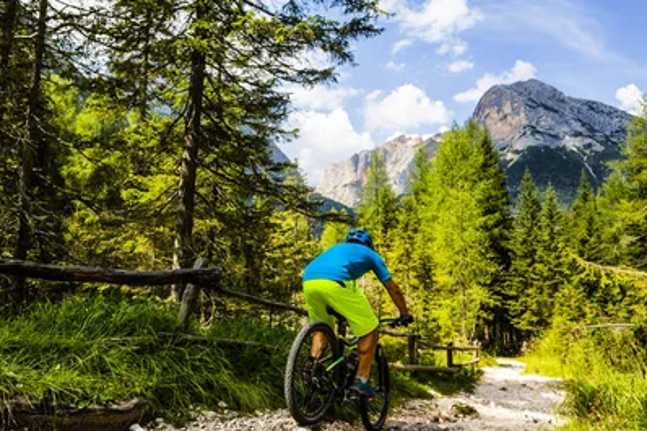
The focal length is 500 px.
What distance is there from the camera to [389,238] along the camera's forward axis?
43.7 meters

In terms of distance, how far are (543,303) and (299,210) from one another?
96.7 ft

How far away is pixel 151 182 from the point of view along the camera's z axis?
1414 centimetres

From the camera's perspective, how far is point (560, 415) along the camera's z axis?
6.47 metres

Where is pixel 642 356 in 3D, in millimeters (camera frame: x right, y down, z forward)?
(4454, 1971, 7559)

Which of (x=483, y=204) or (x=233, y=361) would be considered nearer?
(x=233, y=361)

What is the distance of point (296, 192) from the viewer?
12.0m

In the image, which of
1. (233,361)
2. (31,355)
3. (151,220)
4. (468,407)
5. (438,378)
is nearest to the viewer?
(31,355)

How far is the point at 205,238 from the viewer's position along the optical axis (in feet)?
43.0

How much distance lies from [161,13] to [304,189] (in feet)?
16.4

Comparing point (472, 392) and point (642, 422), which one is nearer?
point (642, 422)

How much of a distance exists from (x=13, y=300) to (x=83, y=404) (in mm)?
4605

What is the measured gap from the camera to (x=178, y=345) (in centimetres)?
580

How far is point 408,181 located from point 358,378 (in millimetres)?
47794

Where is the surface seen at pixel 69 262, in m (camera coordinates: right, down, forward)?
(-4.91, 0.91, 9.17)

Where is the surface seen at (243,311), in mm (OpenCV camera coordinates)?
(-2173, 2536, 13169)

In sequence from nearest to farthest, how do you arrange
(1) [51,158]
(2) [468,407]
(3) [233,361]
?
(3) [233,361] → (2) [468,407] → (1) [51,158]

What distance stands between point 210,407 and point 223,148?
26.3 feet

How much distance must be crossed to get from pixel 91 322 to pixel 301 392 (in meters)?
2.50

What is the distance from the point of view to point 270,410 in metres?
5.78

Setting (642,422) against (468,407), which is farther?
(468,407)

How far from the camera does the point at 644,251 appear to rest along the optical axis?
28.5 meters

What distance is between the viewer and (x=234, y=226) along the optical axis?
12.5 meters
